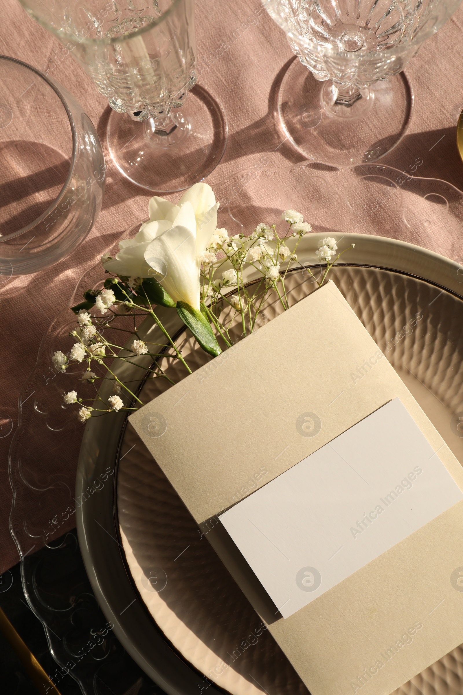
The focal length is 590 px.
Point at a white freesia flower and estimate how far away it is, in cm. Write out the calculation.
Pixel: (183, 242)
Opposite edges: (173, 300), (196, 183)
Size in pixels = sqrt((196 - 173)^2 + (300 - 183)^2) = 119 px
True size ≈ 5.1 cm
Depth = focal length * true size / size in pixels = 590 * 5.1 / 119 = 25.3 cm
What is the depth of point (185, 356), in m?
0.28
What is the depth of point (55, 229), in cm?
31.8
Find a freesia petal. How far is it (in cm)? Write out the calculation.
Pixel: (176, 264)
Opposite edges: (166, 231), (194, 308)
Size in pixels = sqrt((194 - 166)^2 + (308 - 231)^2) = 82 px
True size ≈ 3.4 cm
Depth = focal length * true size / size in pixels = 590 * 3.4 / 82 = 24.5 cm
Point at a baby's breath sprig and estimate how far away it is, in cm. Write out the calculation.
Pixel: (211, 305)
Opposite edges: (64, 372), (332, 238)
Size in pixels = sqrt((332 - 64)^2 + (372 - 238)^2) = 300 px
True size ≈ 14.0 cm
Depth = focal length * true size / size in pixels = 590 * 14.0 / 300 = 27.5 cm
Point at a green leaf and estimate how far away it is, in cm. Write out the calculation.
Pixel: (198, 328)
Opposite edges: (180, 301), (218, 354)
Size in pixels = sqrt((218 - 180)^2 + (354 - 301)^2) = 65 px
True size ≈ 2.8 cm
Depth = focal length * true size / size in pixels = 590 * 2.8 / 65 = 25.4 cm
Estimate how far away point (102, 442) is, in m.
0.28
